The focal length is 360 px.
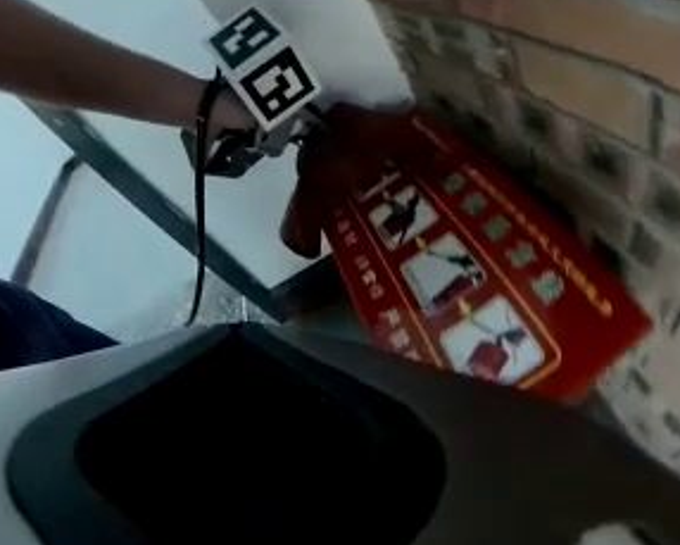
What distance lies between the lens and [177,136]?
591 mm

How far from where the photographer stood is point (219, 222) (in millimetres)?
784

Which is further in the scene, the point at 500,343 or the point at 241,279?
the point at 241,279

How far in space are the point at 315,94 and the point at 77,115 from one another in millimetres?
502

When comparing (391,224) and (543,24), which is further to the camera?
(391,224)

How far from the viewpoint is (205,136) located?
292mm

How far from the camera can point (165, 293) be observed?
4.608ft

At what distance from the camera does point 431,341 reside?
325mm

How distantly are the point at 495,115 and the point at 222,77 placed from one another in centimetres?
28.3

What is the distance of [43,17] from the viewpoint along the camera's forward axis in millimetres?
168

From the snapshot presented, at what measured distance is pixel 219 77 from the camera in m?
0.260

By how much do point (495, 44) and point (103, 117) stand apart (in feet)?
2.037

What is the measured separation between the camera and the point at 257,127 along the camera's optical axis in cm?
29.8

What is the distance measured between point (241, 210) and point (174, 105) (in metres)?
0.522

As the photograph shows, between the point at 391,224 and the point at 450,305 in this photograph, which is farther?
the point at 391,224

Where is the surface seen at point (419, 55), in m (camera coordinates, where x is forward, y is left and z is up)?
(0.393, -0.111, 0.254)

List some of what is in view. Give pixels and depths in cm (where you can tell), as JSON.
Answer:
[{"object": "cable", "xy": [200, 215]}, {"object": "cloth", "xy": [317, 179], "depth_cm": 43.1}]

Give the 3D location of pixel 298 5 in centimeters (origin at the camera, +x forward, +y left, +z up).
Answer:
(35.6, 3.6, 31.9)
